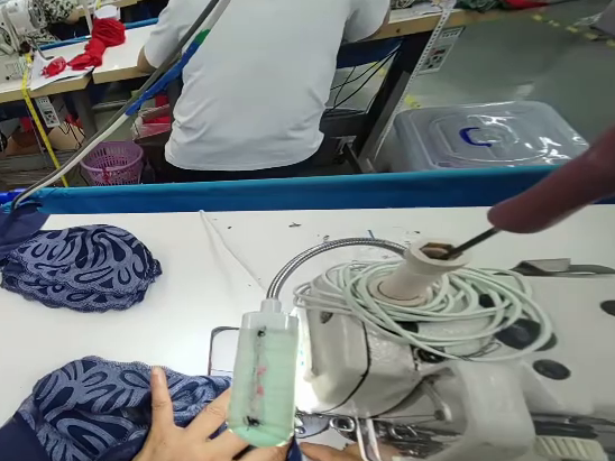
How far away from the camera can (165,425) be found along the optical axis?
0.243 metres

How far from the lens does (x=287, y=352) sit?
182 mm

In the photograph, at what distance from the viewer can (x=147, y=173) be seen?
6.134 feet

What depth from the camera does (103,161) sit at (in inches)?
61.37

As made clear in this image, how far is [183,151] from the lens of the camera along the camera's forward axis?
972 mm

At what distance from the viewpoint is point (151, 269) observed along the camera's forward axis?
1.346 feet

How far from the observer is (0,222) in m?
0.453
